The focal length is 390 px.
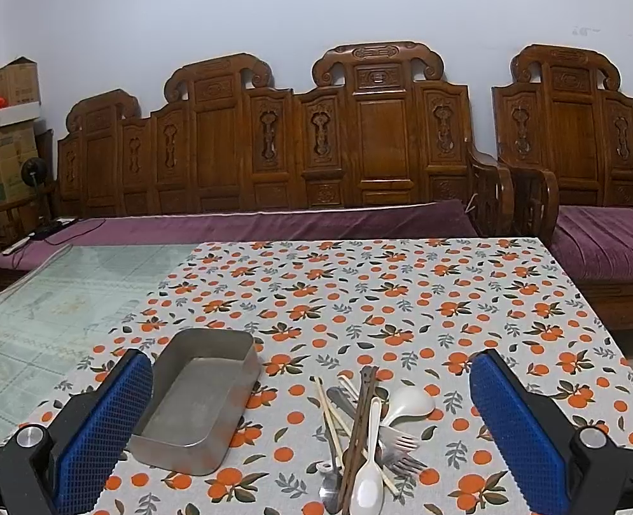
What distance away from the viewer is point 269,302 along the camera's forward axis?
2.278ft

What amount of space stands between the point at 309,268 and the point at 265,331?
0.23 metres

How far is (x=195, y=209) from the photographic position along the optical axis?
168.1cm

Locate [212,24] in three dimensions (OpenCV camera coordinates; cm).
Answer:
(-46.0, -103.4, 148.0)

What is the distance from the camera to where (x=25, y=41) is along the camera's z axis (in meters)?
1.66

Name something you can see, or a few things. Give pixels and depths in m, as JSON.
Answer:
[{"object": "orange-print tablecloth", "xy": [378, 300], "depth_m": 0.666}, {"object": "grey metal tray", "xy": [196, 409], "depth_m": 0.456}]

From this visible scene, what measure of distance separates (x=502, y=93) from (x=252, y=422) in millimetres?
1461

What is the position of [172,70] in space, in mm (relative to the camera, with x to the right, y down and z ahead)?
(-675, -872, 1596)

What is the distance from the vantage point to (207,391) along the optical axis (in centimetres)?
48.5

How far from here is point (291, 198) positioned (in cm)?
157.4

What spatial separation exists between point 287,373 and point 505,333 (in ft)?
1.07

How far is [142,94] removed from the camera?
5.469ft

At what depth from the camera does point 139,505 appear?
1.049 ft

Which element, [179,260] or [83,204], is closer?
[179,260]

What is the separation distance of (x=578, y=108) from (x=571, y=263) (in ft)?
2.61

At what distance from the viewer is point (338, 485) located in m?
0.35

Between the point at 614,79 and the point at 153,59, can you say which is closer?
the point at 614,79

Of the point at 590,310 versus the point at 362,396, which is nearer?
the point at 362,396
